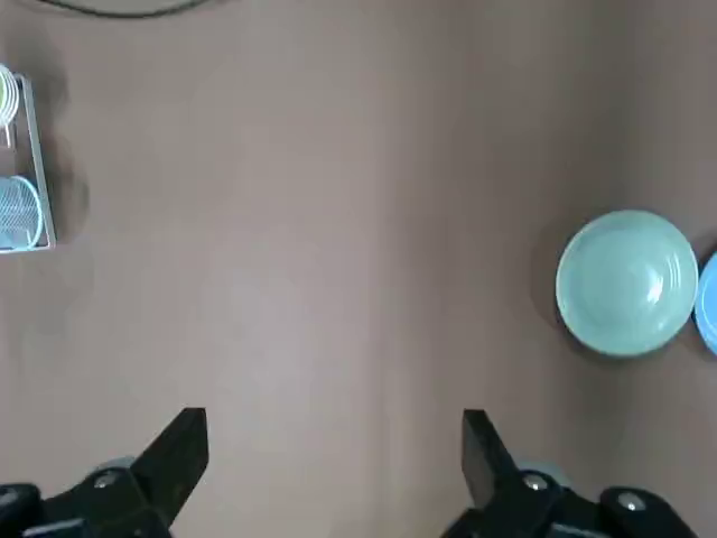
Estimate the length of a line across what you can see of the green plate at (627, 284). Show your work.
Physical size ≈ 19.5 cm
Opposite edges: (626, 210), (626, 356)
Apparent size = 356 - 210 = 146 px
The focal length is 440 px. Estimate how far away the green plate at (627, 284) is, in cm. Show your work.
Depth = focal length · physical size / apparent size = 440 · 19.5 / 146 = 58.8 cm
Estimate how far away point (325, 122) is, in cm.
59.1
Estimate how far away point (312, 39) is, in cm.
57.8
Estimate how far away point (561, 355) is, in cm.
62.2
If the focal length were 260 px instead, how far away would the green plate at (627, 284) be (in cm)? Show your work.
Depth = focal length · physical size / apparent size = 260 · 19.5 / 146 = 34.7 cm
